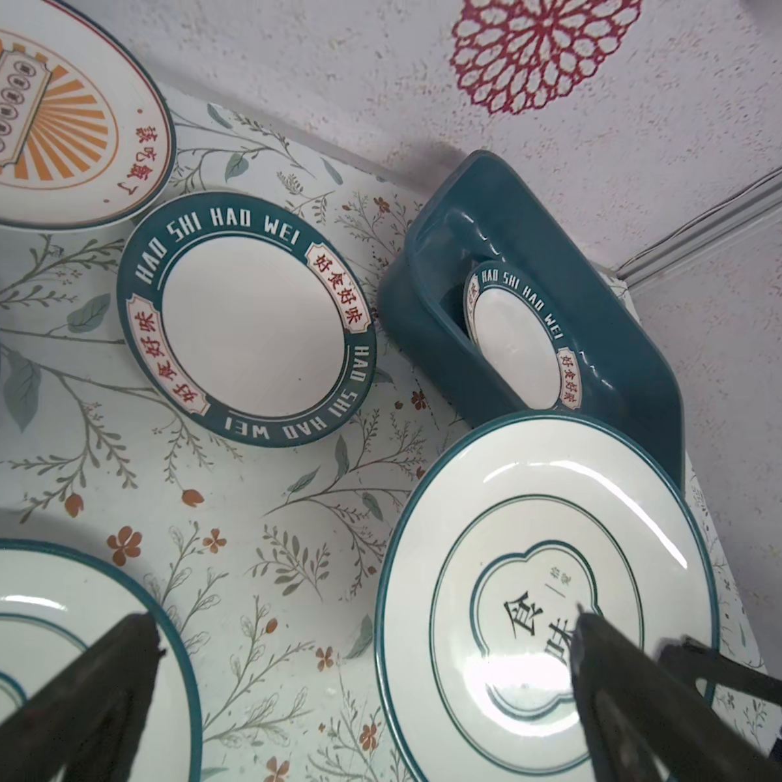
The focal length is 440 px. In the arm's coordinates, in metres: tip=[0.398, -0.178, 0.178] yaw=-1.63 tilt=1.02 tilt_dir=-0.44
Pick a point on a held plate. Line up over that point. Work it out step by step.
Held plate: pixel (538, 595)
Spot straight below the gripper: (183, 627)
Error right in the image ≈ 0.139 m
Error up in the image ≈ 0.012 m
Image right, in the arm's axes = (cos(yaw), sin(yaw)) = (cos(-1.63), sin(-1.63)) = (-0.059, -0.998)
Image up, in the arm's axes = (-sin(yaw), cos(yaw)) = (0.998, -0.059)
Move = error right × image right + error up × image up = 0.139 × (-0.059, -0.998) + 0.012 × (0.998, -0.059) = (0.004, -0.139) m
Target = tip + move = (0.398, -0.178) + (0.004, -0.139) = (0.402, -0.317) m
Distance to move = √(0.004² + (-0.139)²) = 0.139 m
Already lined up (within 0.02 m)? 0.139 ≥ 0.02, so no
